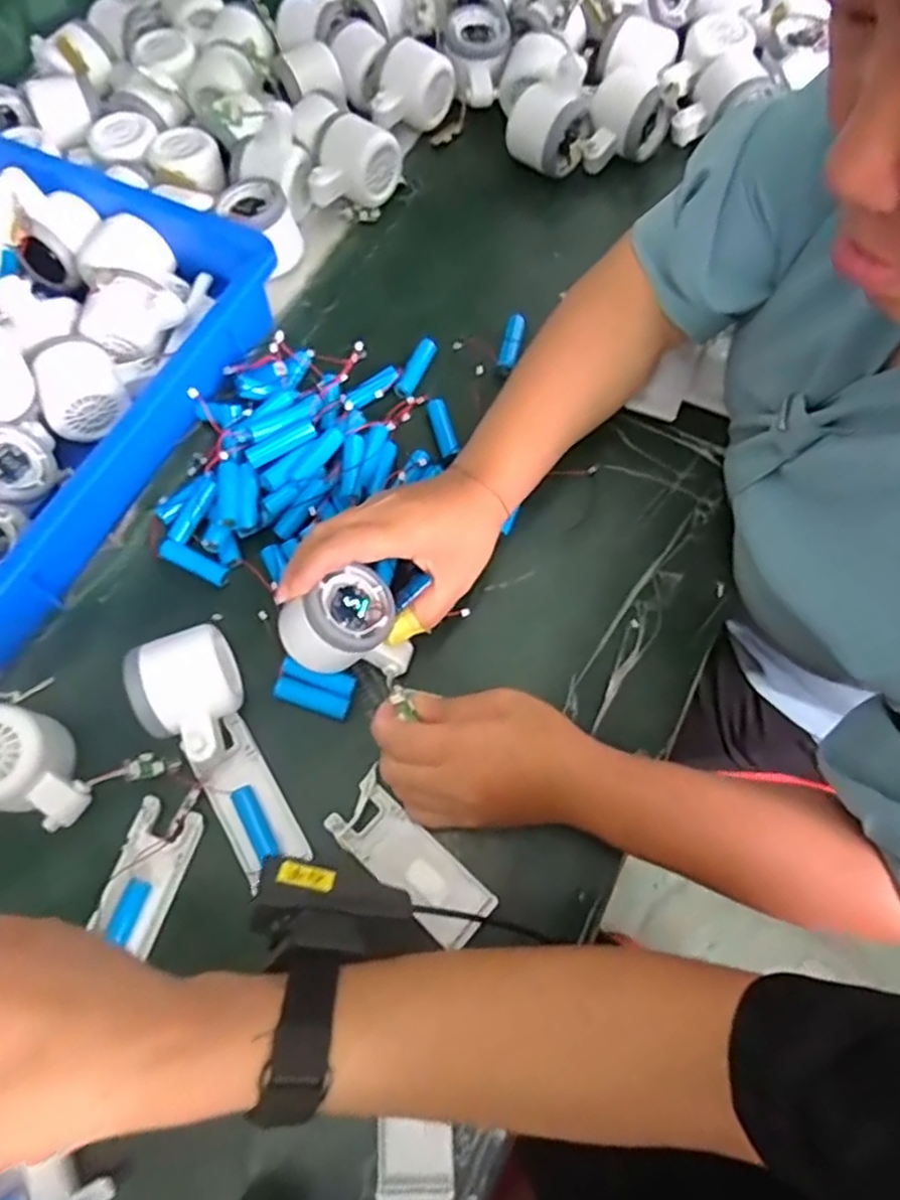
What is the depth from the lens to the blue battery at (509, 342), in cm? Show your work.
Edges: (520, 313), (504, 373)
Actual span across the line of sight ≈ 4.8 cm
Span in the image = √((520 − 504)² + (373 − 313)²) = 62 px
Focal length ≈ 700 px
Depth = focal length × actual span / span in the image = 700 × 4.8 / 62 = 54.2 cm
